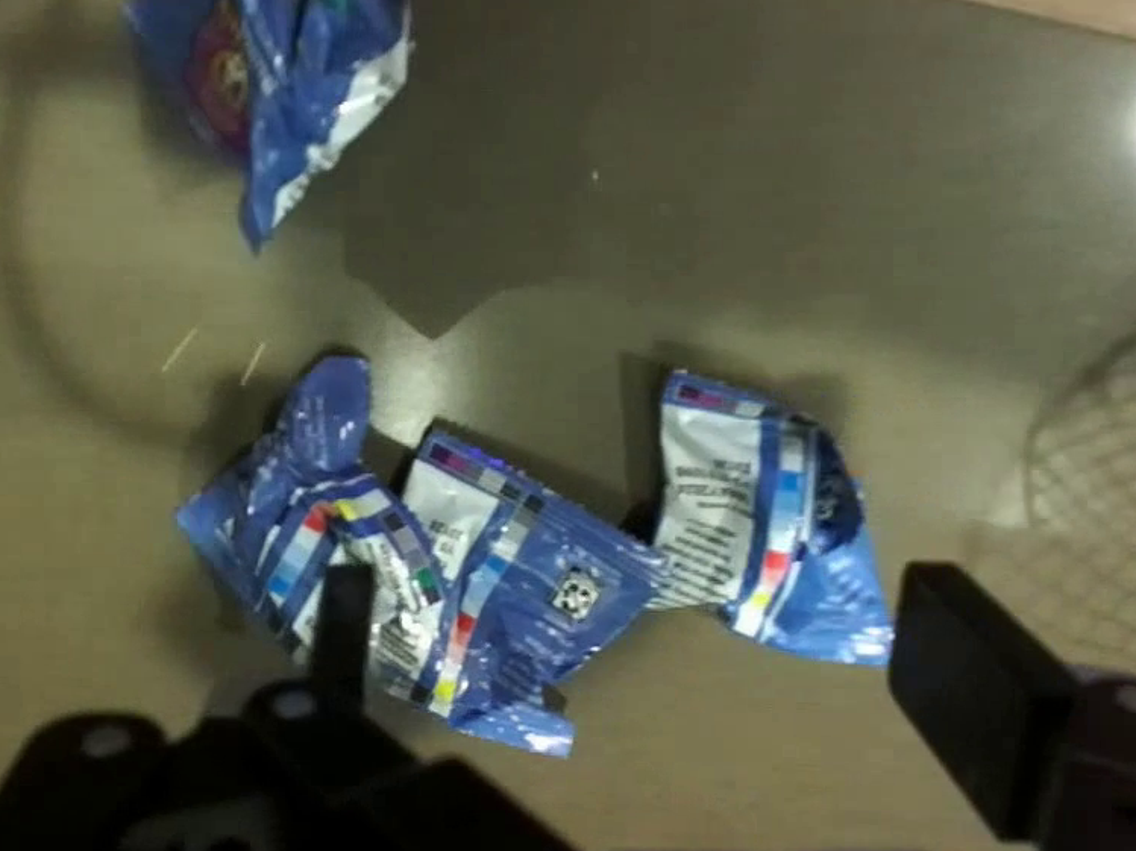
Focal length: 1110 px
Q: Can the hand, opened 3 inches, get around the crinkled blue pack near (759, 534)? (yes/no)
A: yes
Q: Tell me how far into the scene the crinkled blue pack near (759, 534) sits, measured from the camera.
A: Looks like 0.268 metres.
